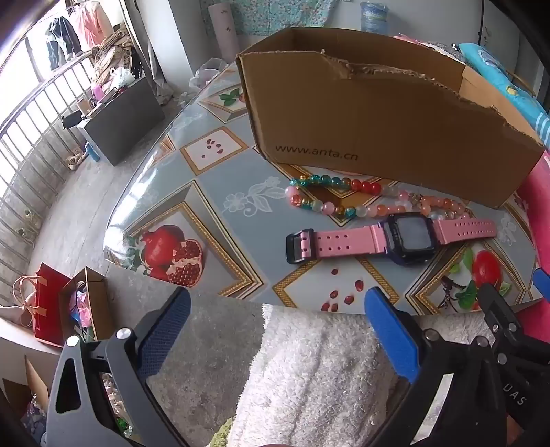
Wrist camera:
farthest of the spot at [388, 342] and the table near [213, 192] = table near [213, 192]
the open cardboard box near [388, 113] range from camera (inches) = 5
camera depth of the spot at [138, 176] (inches) = 10
